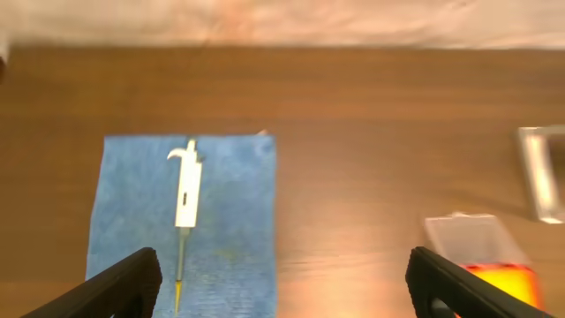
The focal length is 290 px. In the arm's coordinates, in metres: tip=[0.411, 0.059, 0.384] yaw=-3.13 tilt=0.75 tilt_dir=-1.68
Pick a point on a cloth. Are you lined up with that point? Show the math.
Cloth: at (228, 282)
Spot straight below the gripper: (264, 245)
Error right in the image ≈ -0.055 m
Error up in the image ≈ -0.059 m
Image right, in the arm's axes = (cos(yaw), sin(yaw)) = (cos(-3.13), sin(-3.13)) = (-1.000, -0.012)
Image up, in the arm's axes = (-sin(yaw), cos(yaw)) = (0.012, -1.000)
Move = error right × image right + error up × image up = -0.055 × (-1.000, -0.012) + (-0.059) × (0.012, -1.000) = (0.054, 0.060) m
Target = tip + move = (0.411, 0.059) + (0.054, 0.060) = (0.465, 0.119) m
Distance to move = √(0.054² + 0.060²) = 0.081 m
Lined up (within 0.02 m)? 0.081 ≥ 0.02, so no
